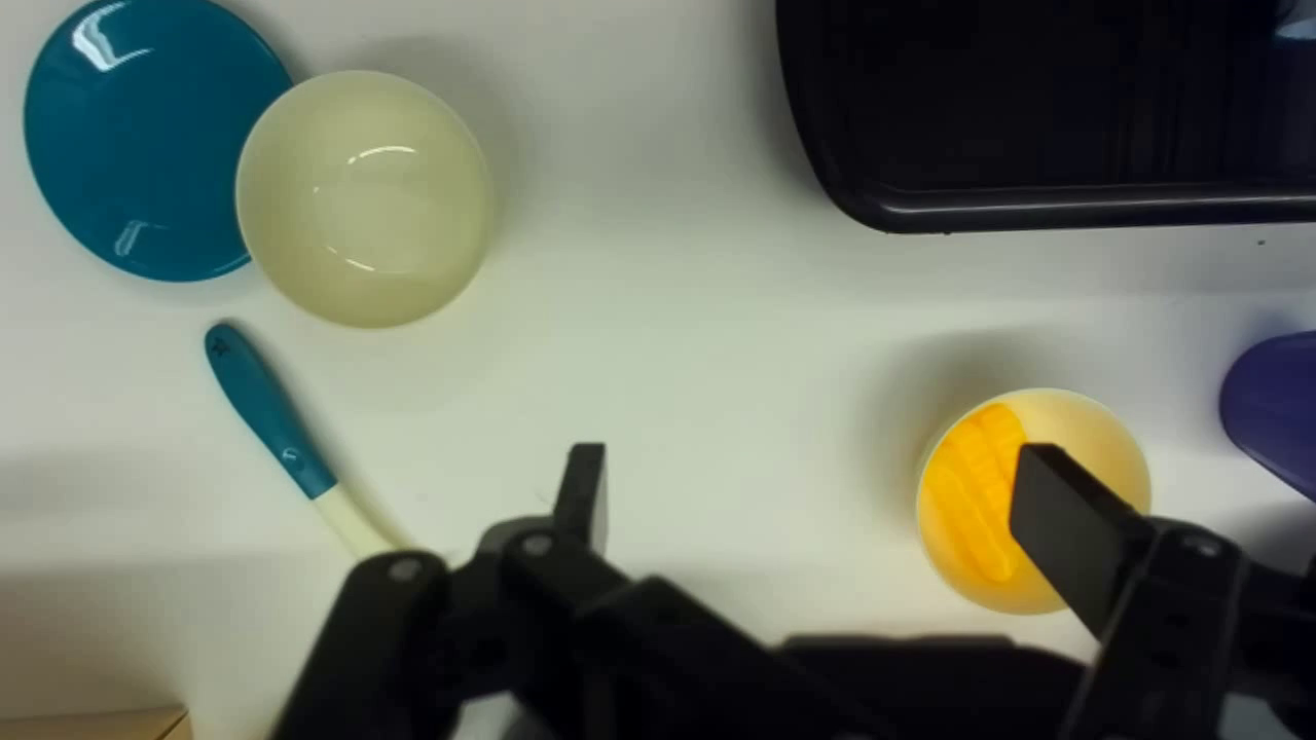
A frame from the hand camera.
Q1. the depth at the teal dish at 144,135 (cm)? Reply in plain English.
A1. From where the picture was taken, the teal dish at 144,135 is about 26.9 centimetres away.

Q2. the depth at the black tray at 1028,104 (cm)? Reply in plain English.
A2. From where the picture was taken, the black tray at 1028,104 is about 27.5 centimetres away.

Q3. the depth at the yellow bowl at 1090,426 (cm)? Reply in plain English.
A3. From where the picture was taken, the yellow bowl at 1090,426 is about 26.3 centimetres away.

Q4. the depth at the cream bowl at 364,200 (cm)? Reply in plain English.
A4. From where the picture was taken, the cream bowl at 364,200 is about 26.6 centimetres away.

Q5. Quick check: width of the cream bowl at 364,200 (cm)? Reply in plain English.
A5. From the image, the width of the cream bowl at 364,200 is estimated at 8.3 centimetres.

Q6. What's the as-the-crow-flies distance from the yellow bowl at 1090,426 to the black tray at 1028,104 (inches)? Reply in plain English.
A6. The distance separating the yellow bowl at 1090,426 and the black tray at 1028,104 is roughly 4.6 inches.

